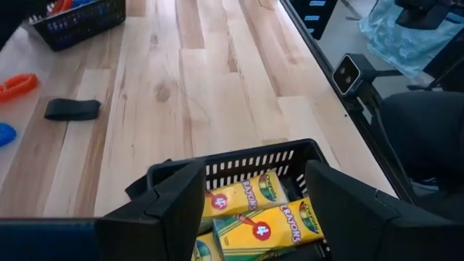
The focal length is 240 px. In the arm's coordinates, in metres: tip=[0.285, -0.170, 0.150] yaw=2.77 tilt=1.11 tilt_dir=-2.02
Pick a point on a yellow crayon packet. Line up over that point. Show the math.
Yellow crayon packet: pixel (259, 233)
Going straight down, the gripper lands at: (227, 242)
Error right in the picture ≈ 0.026 m
Error up in the picture ≈ 0.008 m
Picture right, in the arm's axes = (cos(yaw), sin(yaw)) = (cos(2.77), sin(2.77)) = (-0.932, 0.363)
Picture up, in the arm's axes = (-sin(yaw), cos(yaw)) = (-0.363, -0.932)
Move = error right · picture right + error up · picture up = 0.026 · (-0.932, 0.363) + 0.008 · (-0.363, -0.932) = (-0.027, 0.002) m
Goal = tip + move = (0.285, -0.170) + (-0.027, 0.002) = (0.258, -0.168) m
Length of the move = √((-0.027)² + 0.002²) = 0.027 m
Lined up before moving (within 0.02 m)? 0.027 ≥ 0.02, so no
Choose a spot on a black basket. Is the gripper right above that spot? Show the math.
Black basket: pixel (63, 29)
Going straight down, the gripper lands at: (227, 242)
Error right in the picture ≈ -0.244 m
Error up in the picture ≈ 0.271 m
Picture right, in the arm's axes = (cos(yaw), sin(yaw)) = (cos(2.77), sin(2.77)) = (-0.932, 0.363)
Picture up, in the arm's axes = (-sin(yaw), cos(yaw)) = (-0.363, -0.932)
Move = error right · picture right + error up · picture up = -0.244 · (-0.932, 0.363) + 0.271 · (-0.363, -0.932) = (0.129, -0.341) m
Goal = tip + move = (0.285, -0.170) + (0.129, -0.341) = (0.414, -0.511) m
Length of the move = √(0.129² + (-0.341)²) = 0.365 m
Lined up (within 0.02 m)? 0.365 ≥ 0.02, so no
